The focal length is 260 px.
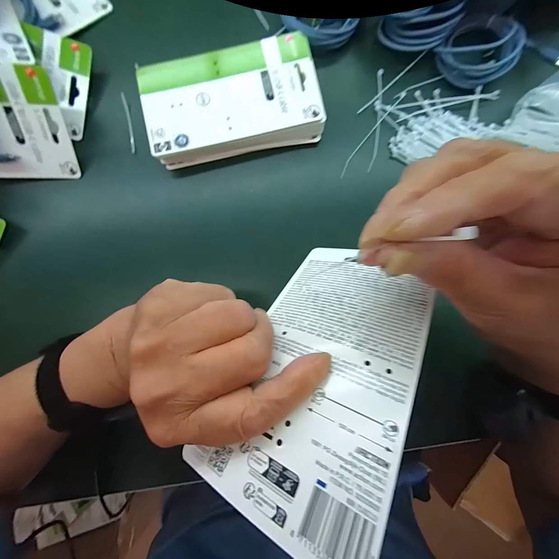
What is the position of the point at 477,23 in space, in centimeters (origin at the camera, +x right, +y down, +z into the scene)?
(22.0, -28.4, 28.4)

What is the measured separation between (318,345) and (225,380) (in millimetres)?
58

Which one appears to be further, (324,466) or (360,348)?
(360,348)

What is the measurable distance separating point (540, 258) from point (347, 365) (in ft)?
0.309

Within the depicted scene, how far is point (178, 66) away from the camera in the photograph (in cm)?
27.0

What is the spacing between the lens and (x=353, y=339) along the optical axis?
0.148 meters

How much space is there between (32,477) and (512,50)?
65.4 cm

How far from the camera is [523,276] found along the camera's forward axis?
4.11 inches

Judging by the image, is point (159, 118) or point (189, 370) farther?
point (159, 118)

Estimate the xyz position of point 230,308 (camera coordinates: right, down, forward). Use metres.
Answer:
(-0.025, 0.015, 0.134)

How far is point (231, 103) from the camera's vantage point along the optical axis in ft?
0.873

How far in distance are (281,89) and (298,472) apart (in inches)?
12.61

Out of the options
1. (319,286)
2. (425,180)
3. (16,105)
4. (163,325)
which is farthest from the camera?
(16,105)

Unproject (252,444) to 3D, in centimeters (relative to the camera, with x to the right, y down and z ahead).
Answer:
(-1.3, 8.1, 12.5)

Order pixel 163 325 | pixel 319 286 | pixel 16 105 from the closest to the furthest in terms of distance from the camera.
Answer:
pixel 163 325 < pixel 319 286 < pixel 16 105

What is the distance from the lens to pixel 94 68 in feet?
0.932

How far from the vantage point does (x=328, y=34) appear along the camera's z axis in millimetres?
289

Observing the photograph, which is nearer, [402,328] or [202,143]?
[402,328]

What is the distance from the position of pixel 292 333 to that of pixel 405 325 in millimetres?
66

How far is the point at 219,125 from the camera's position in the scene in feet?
0.872

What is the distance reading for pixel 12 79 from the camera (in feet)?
0.801

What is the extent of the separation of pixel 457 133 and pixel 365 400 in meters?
0.307

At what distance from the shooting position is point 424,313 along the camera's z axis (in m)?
0.150
